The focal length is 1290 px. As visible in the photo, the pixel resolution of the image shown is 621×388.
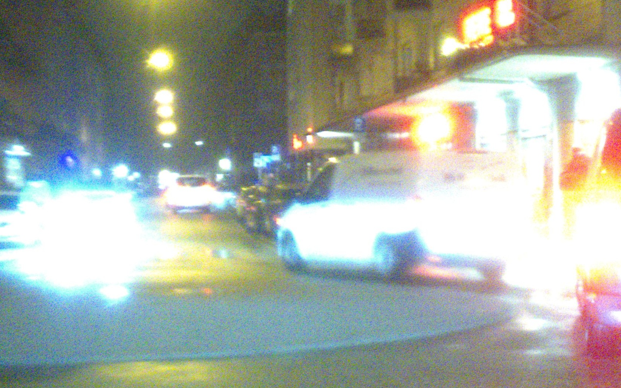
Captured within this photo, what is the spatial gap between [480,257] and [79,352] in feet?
25.6

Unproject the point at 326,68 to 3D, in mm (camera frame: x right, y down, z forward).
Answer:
(903, -6942, 72166)

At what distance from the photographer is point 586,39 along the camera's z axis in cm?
2384

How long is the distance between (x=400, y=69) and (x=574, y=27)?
20.3 meters

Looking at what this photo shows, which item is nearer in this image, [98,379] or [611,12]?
[98,379]

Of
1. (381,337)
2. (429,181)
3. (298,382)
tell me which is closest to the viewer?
(298,382)

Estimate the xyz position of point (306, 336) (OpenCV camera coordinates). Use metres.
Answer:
(-0.03, 1.23, 11.27)

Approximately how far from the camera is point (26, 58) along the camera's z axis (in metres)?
65.3

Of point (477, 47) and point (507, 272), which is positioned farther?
point (477, 47)

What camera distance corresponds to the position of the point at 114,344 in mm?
10951

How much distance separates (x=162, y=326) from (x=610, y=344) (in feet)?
14.8

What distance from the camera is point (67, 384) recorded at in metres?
9.25

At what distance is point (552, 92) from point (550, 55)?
417 cm

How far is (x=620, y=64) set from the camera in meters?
23.5

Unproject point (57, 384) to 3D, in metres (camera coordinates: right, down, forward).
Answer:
(-1.79, 1.34, 9.13)

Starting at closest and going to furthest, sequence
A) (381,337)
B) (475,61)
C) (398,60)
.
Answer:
(381,337)
(475,61)
(398,60)

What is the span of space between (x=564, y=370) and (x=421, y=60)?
33340mm

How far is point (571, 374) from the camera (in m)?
9.35

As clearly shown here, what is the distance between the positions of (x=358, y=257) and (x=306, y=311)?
5879 millimetres

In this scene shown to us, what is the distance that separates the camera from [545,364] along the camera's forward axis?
969cm

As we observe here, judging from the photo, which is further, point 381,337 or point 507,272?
point 507,272

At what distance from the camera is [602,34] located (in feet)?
76.6

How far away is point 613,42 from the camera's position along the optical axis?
22.7m
